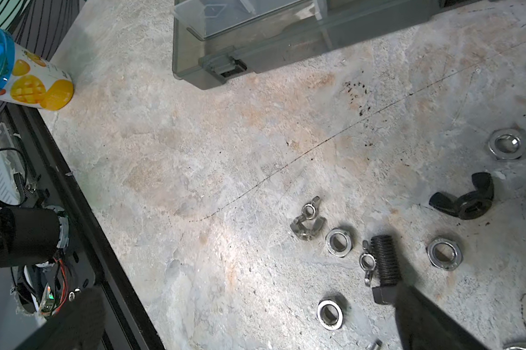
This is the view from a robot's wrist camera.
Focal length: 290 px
1. Gripper needs to go left or right to reach the silver nut seen at (506, 145)?
A) right
B) left
A) right
2. How far forward of the tool tip is the silver nut seen at (506, 145), along the tool axis?
A) 9.8 inches
B) 21.5 inches
C) 47.2 inches
D) 4.5 inches
D) 4.5 inches
